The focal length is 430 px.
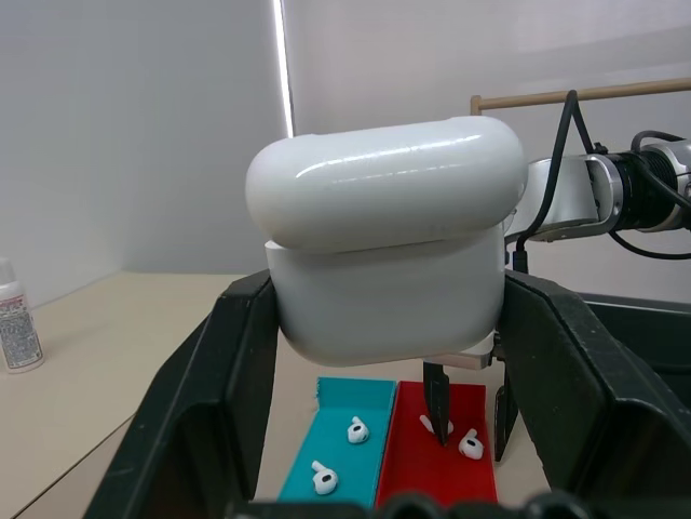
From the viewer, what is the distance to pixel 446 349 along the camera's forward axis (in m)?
0.092

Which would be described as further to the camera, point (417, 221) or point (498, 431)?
point (498, 431)

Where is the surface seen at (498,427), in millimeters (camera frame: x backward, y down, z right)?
(-314, 124, 113)

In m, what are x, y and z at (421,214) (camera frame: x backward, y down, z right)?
(-0.074, -0.008, 0.013)

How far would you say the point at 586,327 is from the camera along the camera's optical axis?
69 millimetres

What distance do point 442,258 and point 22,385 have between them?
1.764ft

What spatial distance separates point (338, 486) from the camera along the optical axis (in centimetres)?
28.8

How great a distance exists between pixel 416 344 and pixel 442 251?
21 millimetres

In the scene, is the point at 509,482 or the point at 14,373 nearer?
the point at 509,482

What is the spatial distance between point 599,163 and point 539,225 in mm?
64

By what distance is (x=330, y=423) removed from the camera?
1.161ft

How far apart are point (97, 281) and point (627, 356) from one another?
0.916m

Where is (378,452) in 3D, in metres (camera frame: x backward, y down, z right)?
(-0.317, 0.143, 0.025)

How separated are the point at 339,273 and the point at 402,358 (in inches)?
0.98

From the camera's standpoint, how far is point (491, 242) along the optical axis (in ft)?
0.280

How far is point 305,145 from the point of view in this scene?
0.077 m

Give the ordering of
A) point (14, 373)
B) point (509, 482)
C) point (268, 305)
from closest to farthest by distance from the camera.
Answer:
1. point (268, 305)
2. point (509, 482)
3. point (14, 373)

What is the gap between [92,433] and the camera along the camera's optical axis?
1.203 feet

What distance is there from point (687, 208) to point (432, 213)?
0.319m

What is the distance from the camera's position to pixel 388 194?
0.073m

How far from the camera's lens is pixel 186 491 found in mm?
62

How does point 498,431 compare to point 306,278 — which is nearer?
point 306,278

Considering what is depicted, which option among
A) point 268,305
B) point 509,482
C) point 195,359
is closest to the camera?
point 195,359
